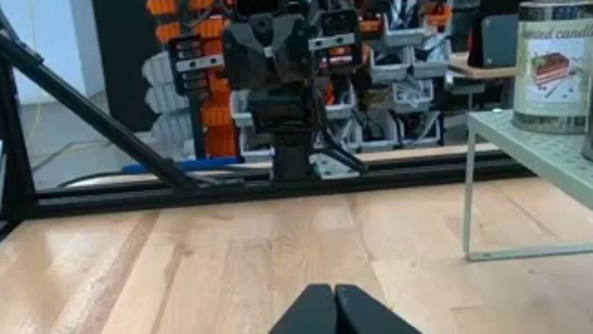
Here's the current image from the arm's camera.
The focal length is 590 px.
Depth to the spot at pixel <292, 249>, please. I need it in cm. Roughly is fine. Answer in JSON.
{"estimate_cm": 60}

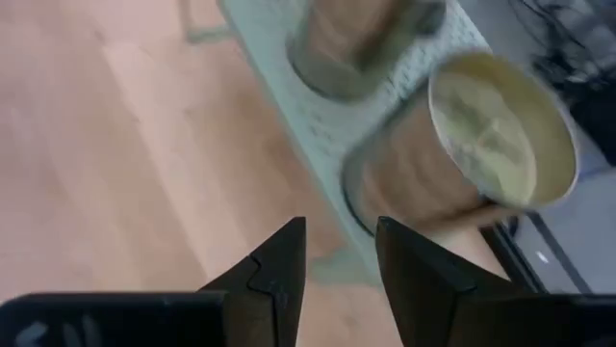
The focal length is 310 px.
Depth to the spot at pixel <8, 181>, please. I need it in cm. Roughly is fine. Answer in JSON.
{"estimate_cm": 26}

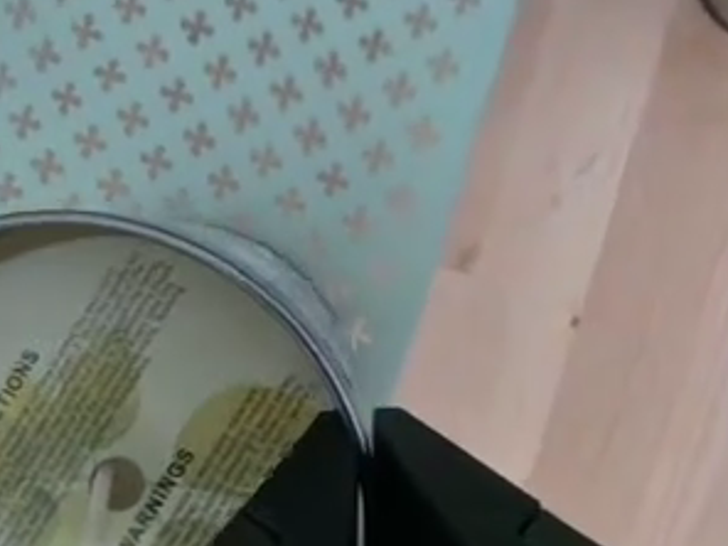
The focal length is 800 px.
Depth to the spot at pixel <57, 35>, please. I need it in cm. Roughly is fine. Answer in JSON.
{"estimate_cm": 18}

